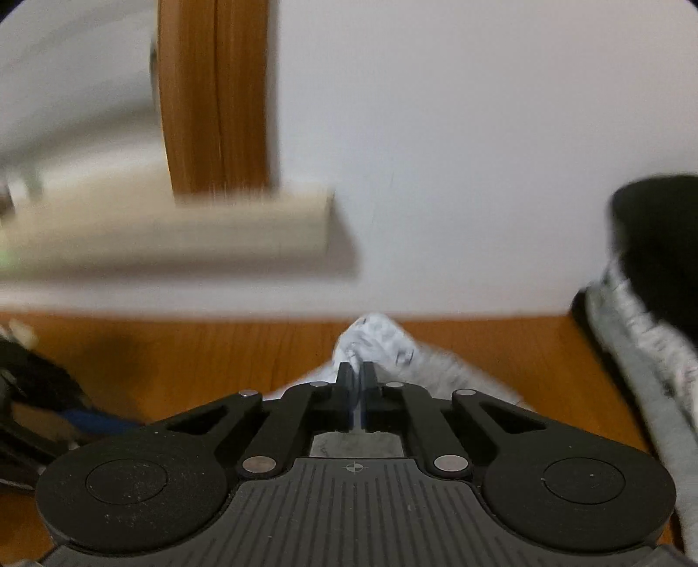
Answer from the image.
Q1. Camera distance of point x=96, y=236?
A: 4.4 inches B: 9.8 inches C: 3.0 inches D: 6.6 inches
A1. D

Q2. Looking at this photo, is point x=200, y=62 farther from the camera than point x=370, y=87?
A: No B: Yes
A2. A

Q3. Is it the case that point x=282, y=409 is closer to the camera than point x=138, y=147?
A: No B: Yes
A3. B

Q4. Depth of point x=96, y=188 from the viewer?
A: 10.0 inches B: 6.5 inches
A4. A

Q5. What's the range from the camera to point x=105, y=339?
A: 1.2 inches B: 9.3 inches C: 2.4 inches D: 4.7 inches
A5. B

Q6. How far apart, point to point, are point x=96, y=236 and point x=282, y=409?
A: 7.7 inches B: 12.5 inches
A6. A

